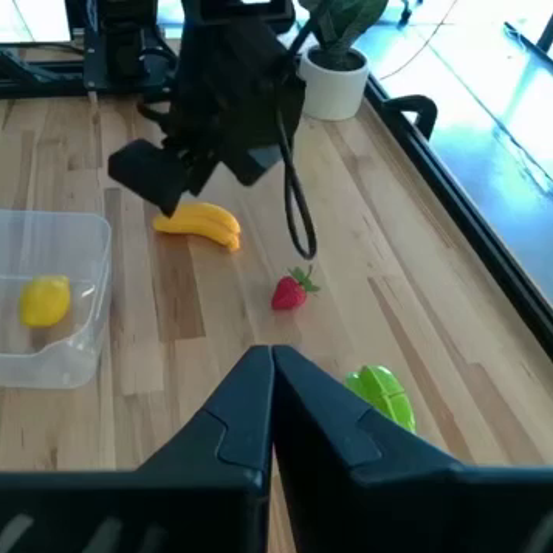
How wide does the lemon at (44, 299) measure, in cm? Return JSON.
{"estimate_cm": 4.3}

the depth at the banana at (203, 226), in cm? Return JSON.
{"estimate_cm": 53.6}

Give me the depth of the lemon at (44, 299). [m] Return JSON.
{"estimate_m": 0.450}

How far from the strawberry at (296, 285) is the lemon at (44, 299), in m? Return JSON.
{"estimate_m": 0.234}

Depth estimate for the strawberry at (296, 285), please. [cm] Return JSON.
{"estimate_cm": 48.6}

